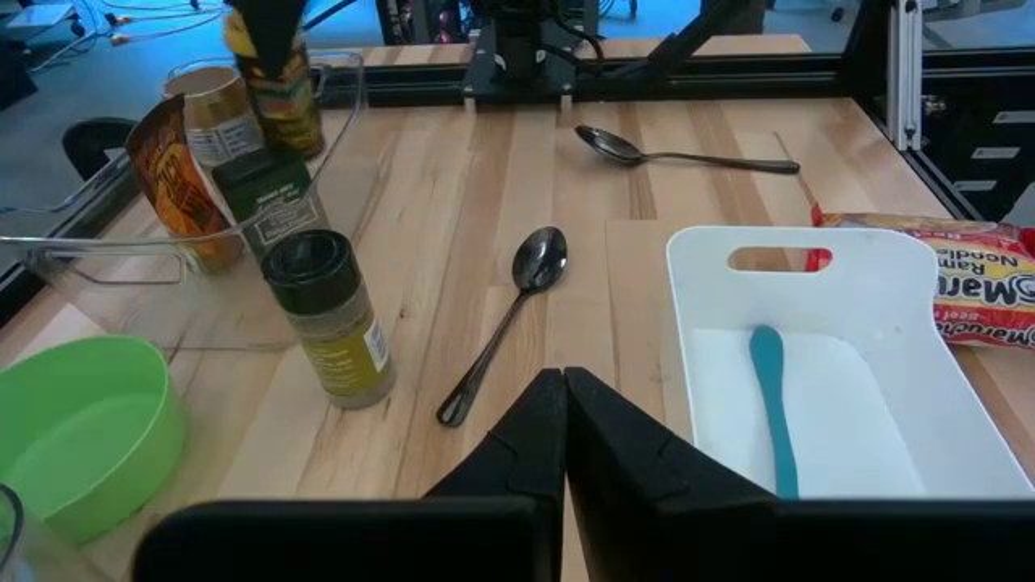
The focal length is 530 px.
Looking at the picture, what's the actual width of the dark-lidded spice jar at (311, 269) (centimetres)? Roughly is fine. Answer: 4 centimetres.
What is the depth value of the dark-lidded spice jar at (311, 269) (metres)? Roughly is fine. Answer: 0.25 metres.
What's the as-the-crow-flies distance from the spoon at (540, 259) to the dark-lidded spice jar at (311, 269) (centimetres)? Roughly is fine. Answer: 17 centimetres.
